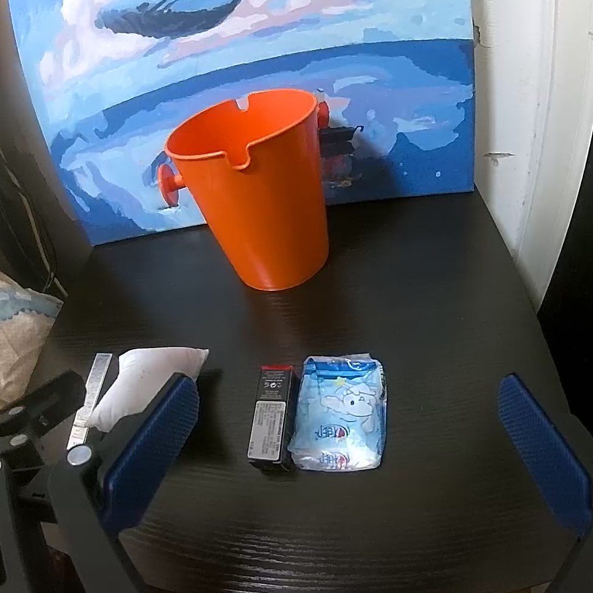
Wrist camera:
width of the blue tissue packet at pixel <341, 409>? Roughly 57 mm.
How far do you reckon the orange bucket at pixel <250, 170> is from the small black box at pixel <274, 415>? Roughly 156 mm.
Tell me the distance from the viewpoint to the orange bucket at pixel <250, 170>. Roughly 225 mm.
